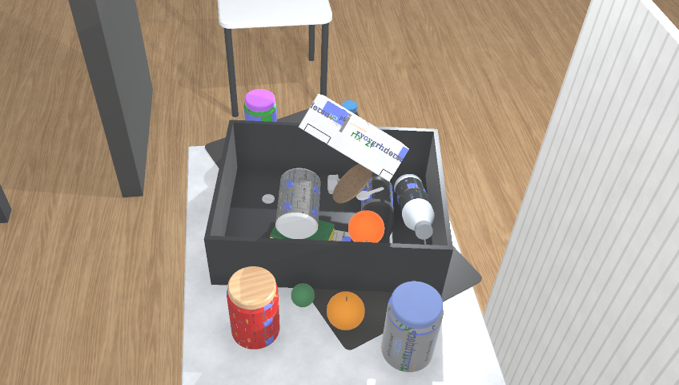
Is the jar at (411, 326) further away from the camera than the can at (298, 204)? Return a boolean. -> false
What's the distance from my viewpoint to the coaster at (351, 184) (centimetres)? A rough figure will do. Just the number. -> 119
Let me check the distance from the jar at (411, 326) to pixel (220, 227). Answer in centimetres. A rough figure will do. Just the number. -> 40
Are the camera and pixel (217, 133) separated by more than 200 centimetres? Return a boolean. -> true
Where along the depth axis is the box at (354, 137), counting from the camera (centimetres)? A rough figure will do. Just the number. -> 105
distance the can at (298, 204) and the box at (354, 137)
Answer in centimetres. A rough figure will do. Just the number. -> 17
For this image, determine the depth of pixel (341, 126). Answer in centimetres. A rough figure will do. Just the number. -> 105
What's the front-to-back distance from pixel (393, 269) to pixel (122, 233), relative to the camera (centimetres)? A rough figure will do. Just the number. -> 126
